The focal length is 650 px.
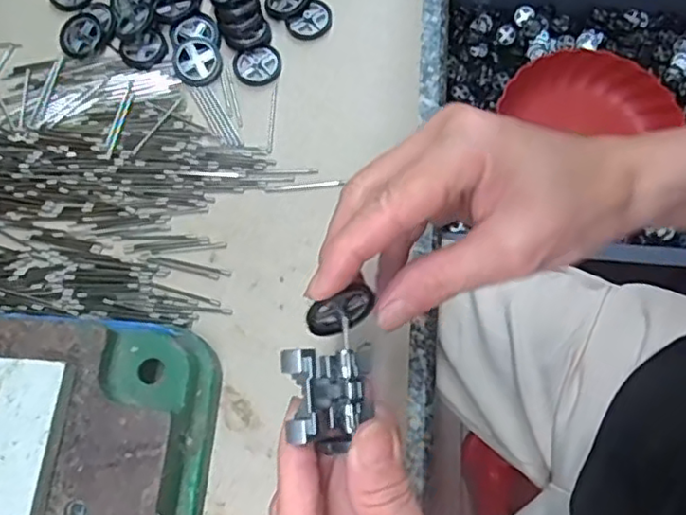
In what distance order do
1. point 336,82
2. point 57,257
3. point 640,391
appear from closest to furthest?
1. point 57,257
2. point 336,82
3. point 640,391

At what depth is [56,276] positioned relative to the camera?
13.07 inches

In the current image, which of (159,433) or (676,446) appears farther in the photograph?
(676,446)

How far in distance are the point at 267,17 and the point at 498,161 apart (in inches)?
8.68

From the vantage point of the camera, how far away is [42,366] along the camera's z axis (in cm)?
26.4

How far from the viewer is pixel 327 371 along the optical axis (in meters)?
0.241

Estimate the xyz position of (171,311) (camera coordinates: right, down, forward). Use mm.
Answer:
(-86, 27, 323)

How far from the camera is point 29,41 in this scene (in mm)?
391

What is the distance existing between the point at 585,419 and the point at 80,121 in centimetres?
39.6

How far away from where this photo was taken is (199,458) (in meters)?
0.289

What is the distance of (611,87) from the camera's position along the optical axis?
0.855m

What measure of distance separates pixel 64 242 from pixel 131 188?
4.4 centimetres

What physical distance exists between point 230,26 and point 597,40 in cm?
66.4

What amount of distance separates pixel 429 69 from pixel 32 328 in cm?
24.9

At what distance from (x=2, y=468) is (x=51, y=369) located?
40mm

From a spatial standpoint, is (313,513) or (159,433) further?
(159,433)

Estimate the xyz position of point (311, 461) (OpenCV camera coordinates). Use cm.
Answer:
(-1.1, 7.3, 23.0)

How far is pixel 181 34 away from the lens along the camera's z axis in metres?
0.379

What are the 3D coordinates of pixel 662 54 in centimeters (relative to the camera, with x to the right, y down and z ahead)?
(43.1, -27.4, 86.9)

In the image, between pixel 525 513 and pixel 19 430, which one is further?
pixel 525 513

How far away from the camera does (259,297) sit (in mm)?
327

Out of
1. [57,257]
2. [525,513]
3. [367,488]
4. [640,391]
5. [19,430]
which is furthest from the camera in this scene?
[525,513]

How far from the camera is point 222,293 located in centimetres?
32.8
